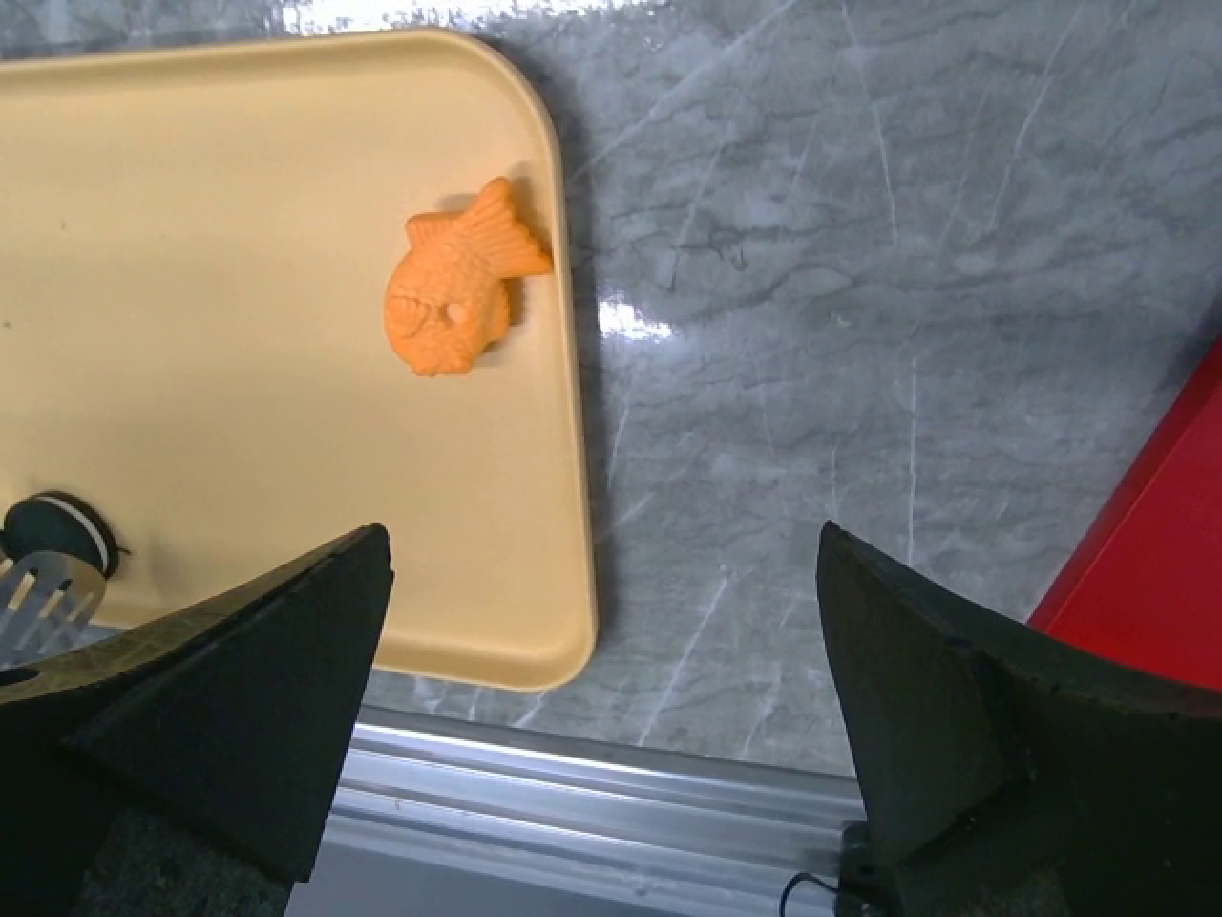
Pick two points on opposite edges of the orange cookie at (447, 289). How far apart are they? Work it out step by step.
Real span ≈ 5.1 cm
Endpoints: (384, 324), (535, 241)
Apparent span = √((535 - 384)² + (324 - 241)²) = 172 px
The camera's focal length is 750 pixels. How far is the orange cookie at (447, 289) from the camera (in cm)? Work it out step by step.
Distance = focal length · real span / apparent span = 750 · 5.1 / 172 = 22.2 cm
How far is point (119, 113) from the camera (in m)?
0.232
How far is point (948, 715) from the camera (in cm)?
8.8
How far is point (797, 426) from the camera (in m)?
0.226
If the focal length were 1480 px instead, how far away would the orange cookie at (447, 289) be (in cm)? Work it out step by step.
Distance = focal length · real span / apparent span = 1480 · 5.1 / 172 = 43.9 cm
